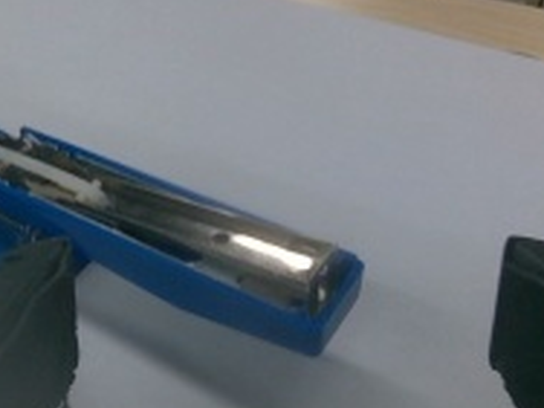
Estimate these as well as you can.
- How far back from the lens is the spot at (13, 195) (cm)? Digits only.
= 16.8
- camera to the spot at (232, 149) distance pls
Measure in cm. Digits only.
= 23.4
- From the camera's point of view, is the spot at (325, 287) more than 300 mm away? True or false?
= false
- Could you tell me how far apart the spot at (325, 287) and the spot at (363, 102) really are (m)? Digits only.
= 0.138
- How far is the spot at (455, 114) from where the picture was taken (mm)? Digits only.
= 252
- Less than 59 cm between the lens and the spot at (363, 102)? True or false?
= true
